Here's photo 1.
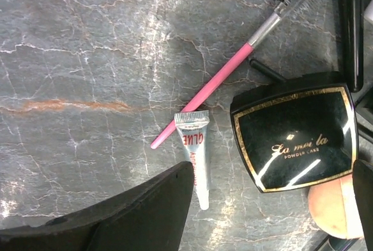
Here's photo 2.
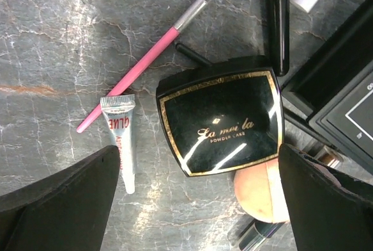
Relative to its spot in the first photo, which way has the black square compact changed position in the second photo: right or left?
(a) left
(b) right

a

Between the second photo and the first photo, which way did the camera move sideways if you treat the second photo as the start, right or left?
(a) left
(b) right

a

